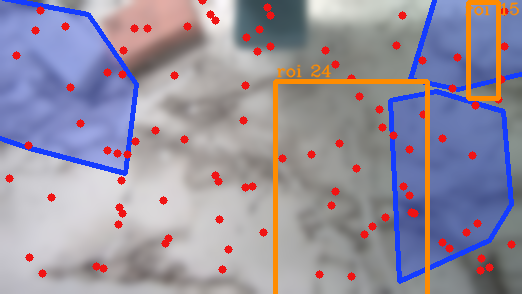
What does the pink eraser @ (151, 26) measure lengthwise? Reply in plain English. End to end, the pink eraser @ (151, 26) spans about 1.7 inches.
